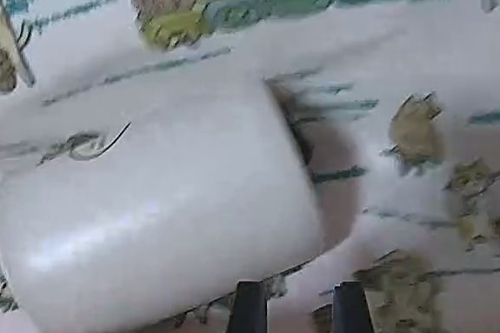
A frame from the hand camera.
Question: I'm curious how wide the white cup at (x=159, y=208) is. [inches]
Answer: Looks like 3 inches.

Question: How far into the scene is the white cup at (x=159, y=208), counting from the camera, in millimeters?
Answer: That's 171 millimeters.

